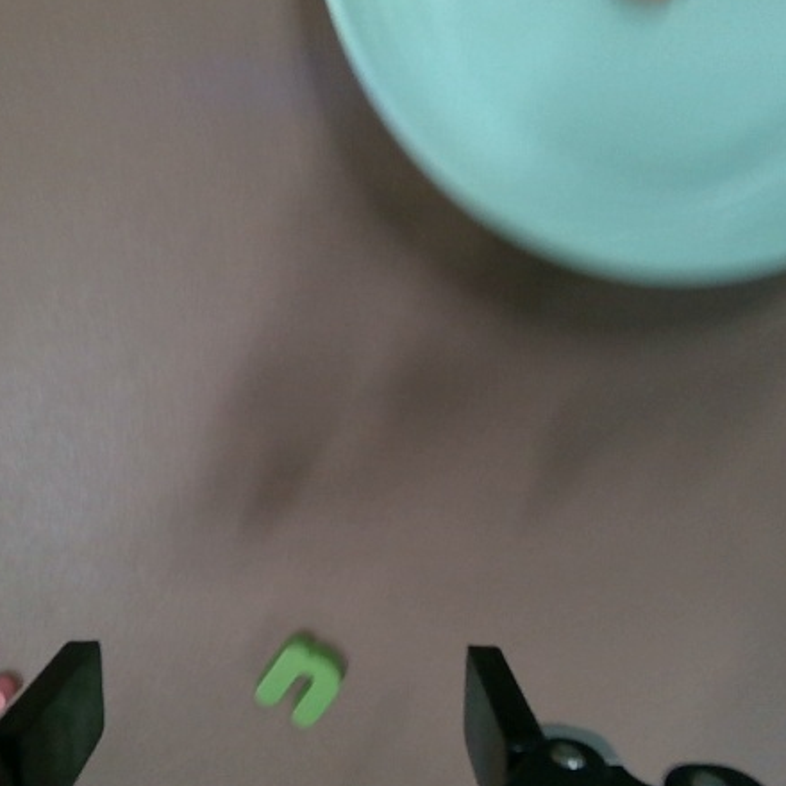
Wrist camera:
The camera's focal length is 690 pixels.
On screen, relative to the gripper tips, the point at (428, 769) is lower.
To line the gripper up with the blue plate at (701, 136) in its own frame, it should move 5 in right and 5 in up.
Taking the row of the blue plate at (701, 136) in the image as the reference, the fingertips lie below it.
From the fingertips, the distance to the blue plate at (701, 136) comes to 7 in.
